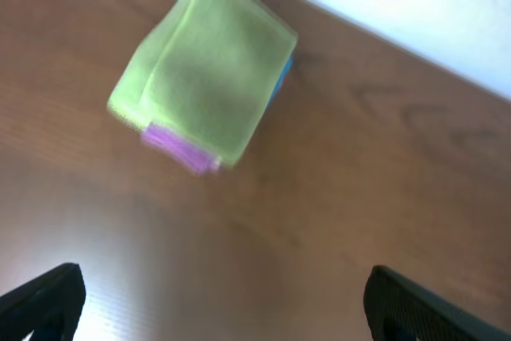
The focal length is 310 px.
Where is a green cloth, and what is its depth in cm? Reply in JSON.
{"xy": [197, 83], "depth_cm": 28.6}
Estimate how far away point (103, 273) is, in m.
0.372
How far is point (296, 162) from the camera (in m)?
0.438
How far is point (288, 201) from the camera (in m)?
0.431
